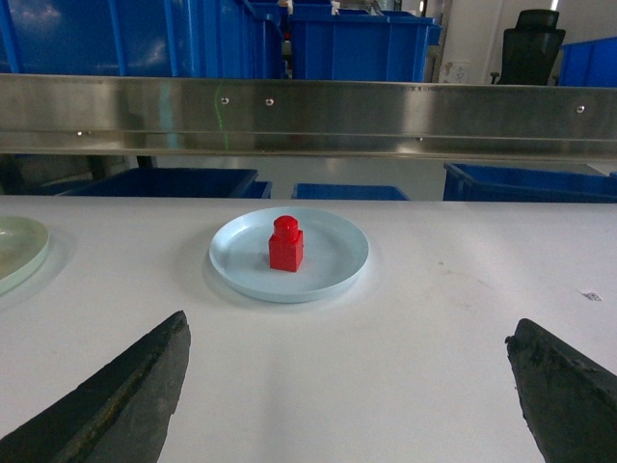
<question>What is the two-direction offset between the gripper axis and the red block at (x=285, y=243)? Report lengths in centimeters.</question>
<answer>left by 4.5 centimeters / down by 14.1 centimeters</answer>
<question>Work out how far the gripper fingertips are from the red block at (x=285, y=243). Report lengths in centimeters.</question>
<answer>31.7 centimeters</answer>
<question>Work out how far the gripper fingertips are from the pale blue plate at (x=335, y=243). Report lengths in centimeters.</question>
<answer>38.3 centimeters</answer>
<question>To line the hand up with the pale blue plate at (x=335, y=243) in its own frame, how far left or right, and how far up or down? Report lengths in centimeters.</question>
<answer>right by 1.1 centimeters / down by 17.6 centimeters</answer>
